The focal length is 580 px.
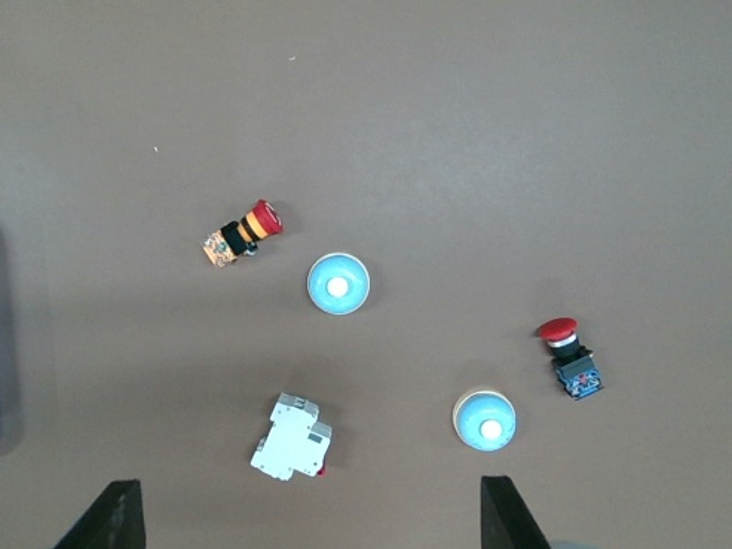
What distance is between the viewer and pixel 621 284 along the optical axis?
598mm

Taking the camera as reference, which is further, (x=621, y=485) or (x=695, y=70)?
(x=621, y=485)

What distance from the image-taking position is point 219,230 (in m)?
0.57

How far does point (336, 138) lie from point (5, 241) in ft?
1.20

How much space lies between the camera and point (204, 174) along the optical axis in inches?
23.06

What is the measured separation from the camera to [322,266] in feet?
1.87

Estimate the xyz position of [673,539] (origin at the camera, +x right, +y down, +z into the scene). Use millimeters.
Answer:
(334, 289, 627)

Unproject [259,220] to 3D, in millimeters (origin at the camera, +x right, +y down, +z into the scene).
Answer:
(-105, -53, 558)

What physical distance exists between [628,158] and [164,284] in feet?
1.62

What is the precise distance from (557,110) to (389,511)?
45.6cm

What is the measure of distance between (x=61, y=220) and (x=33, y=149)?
7.8 cm

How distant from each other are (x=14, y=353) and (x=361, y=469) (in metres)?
0.40

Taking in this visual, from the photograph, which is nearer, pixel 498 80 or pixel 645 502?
pixel 498 80

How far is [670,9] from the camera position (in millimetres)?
570

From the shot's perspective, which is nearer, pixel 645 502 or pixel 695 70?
pixel 695 70

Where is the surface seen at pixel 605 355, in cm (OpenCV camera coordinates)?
(25.0, 8.5, 60.6)

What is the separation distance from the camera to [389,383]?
61.0cm

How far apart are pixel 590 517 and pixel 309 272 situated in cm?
40.3

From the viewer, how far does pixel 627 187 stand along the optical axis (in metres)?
0.59

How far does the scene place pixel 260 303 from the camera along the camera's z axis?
0.60m

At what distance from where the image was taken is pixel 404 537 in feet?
2.06
